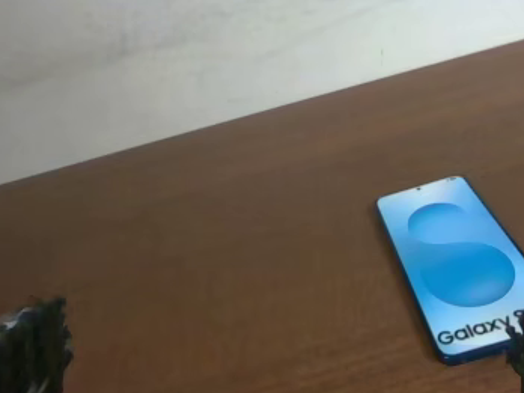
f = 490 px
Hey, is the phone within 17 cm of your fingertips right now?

No

